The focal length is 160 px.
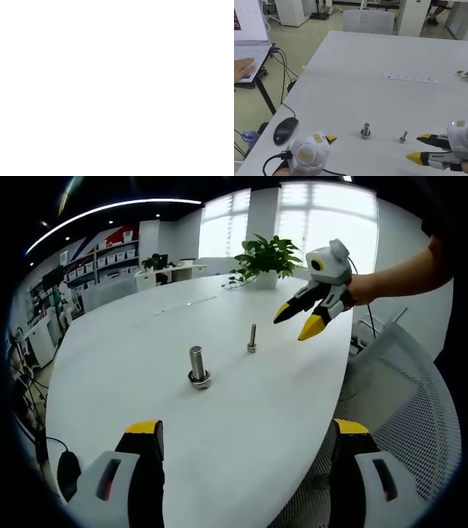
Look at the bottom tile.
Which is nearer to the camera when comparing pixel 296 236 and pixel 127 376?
pixel 127 376

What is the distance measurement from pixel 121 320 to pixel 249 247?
2.943ft

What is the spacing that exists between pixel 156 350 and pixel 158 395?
0.444 ft

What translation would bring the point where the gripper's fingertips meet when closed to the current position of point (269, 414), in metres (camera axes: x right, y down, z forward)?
(0.036, 0.026, 0.095)

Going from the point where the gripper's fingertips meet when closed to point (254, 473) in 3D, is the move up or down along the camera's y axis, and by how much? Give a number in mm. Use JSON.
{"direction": "down", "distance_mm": 76}

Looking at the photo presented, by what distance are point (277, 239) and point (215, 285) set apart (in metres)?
0.51

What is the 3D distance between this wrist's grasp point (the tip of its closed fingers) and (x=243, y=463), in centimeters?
7.6

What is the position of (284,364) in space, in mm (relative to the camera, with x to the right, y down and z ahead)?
(87, 17, 308)

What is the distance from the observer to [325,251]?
19.0 cm

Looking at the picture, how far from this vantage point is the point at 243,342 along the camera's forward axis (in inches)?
14.21

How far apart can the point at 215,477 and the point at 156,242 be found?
5284 millimetres

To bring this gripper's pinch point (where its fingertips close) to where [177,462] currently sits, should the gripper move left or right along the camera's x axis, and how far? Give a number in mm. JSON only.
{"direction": "left", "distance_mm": 79}

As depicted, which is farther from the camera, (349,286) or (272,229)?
(272,229)

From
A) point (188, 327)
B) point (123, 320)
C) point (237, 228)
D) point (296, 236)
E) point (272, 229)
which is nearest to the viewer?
point (188, 327)

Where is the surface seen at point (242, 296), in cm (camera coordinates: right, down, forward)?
(0.2, -28.3, 70.8)

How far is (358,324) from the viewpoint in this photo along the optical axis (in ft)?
3.90

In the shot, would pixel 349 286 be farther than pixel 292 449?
Yes

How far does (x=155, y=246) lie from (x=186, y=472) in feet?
17.15

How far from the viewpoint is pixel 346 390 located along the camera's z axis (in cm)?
26.1

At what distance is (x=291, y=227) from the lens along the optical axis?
2.09 m

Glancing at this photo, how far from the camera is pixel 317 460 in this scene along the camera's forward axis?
0.496ft

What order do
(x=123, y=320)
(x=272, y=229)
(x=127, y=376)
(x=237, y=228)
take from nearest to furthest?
(x=127, y=376) → (x=123, y=320) → (x=272, y=229) → (x=237, y=228)

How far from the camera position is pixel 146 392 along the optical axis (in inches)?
8.64

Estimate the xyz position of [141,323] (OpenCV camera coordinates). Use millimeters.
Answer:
(-331, -105, 425)

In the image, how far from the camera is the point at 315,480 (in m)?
0.12

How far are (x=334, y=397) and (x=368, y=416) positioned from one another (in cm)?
7.7

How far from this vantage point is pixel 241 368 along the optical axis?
0.29m
